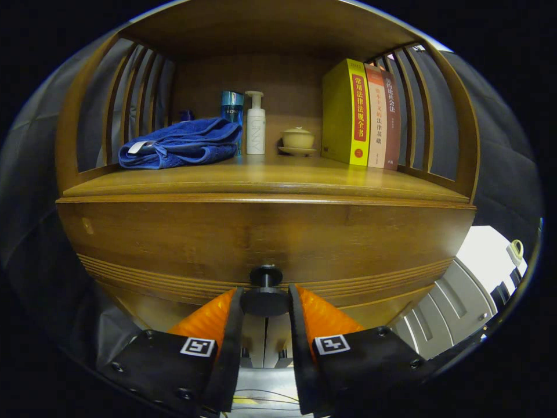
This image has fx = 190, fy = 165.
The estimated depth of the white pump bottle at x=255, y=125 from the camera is 40.7 cm.
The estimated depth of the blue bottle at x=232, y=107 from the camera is 37.5 cm.
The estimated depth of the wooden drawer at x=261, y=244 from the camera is 12.9 cm.
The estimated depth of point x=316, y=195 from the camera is 12.6 cm.
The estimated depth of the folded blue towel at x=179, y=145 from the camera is 21.2 cm.
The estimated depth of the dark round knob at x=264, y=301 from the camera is 11.0 cm.
